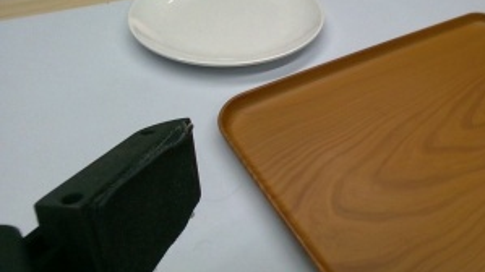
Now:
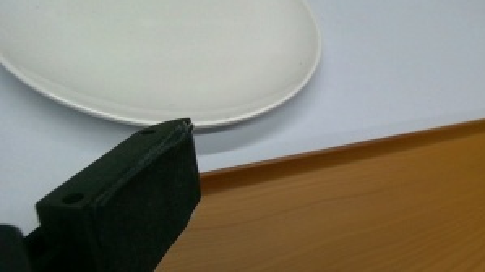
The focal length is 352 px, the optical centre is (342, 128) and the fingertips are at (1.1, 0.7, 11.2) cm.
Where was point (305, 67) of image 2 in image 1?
[316, 24]
